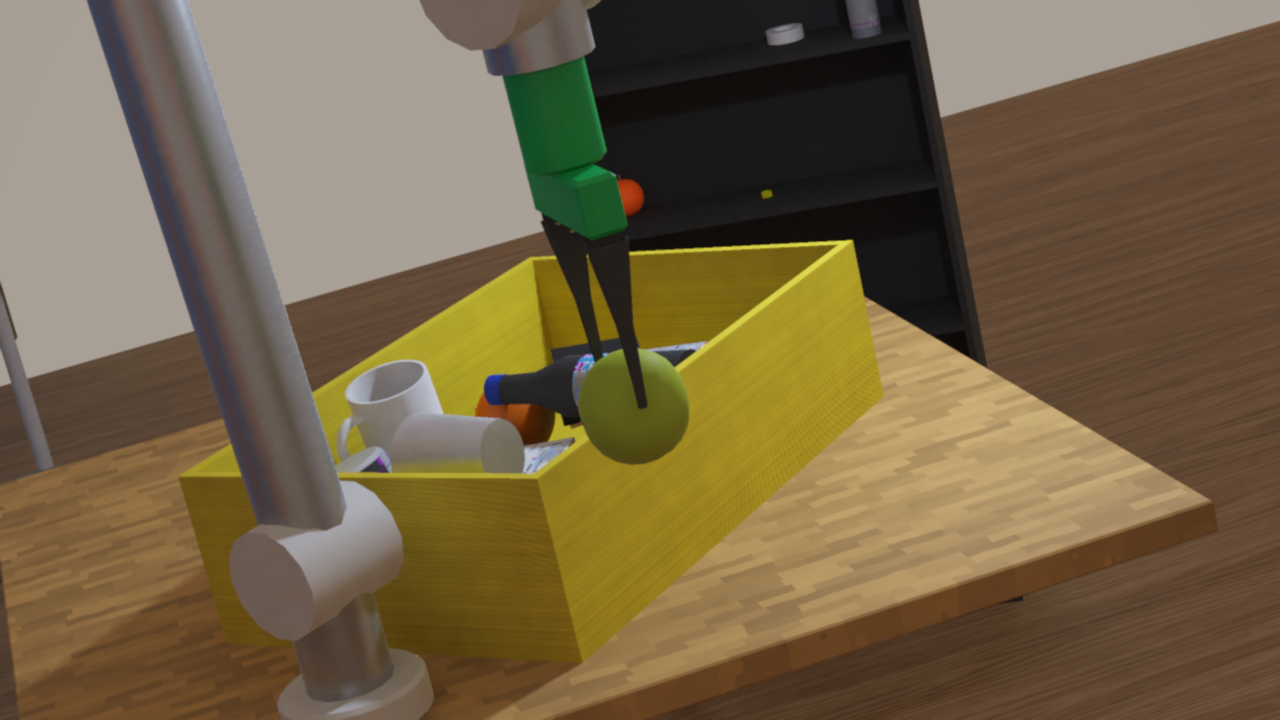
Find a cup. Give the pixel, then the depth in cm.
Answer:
(456, 445), 222.8 cm

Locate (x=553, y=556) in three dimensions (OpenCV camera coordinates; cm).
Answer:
(-7.2, 16.4, 211.1)

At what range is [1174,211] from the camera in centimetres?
604.0

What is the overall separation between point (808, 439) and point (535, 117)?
2.747 ft

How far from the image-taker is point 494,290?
8.871 ft

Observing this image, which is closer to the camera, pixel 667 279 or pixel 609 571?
pixel 609 571

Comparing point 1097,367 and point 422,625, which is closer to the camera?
point 422,625

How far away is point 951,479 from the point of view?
235.1cm

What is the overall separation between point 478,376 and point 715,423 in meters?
0.42

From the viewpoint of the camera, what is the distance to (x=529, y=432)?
8.157ft

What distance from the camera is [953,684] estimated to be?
3915 mm

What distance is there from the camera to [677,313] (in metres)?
2.69

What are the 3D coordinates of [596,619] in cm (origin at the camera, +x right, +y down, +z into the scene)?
(-3.7, 22.1, 215.8)

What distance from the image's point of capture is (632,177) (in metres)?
4.18

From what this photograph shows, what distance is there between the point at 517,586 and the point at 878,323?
82.7cm

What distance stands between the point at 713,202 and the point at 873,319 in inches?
50.21

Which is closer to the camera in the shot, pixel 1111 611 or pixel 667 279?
pixel 667 279

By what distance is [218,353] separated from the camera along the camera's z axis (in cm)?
200.7
